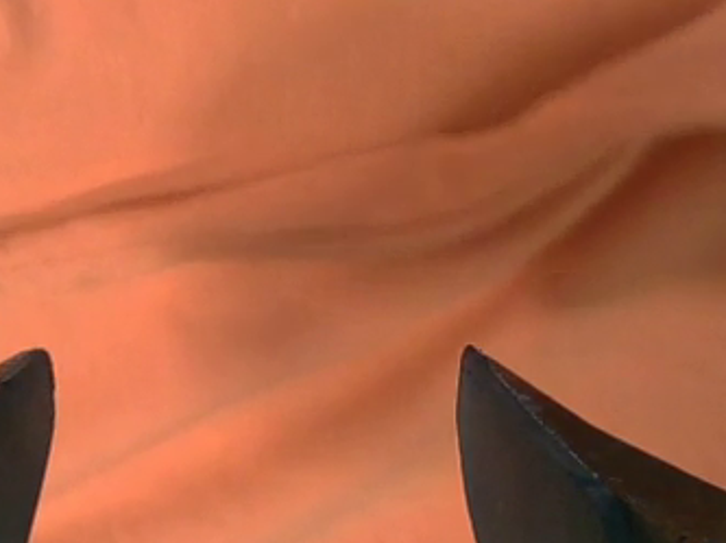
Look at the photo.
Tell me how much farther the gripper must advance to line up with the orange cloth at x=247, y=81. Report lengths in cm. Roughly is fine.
6 cm ahead.

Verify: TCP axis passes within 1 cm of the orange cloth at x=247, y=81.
no

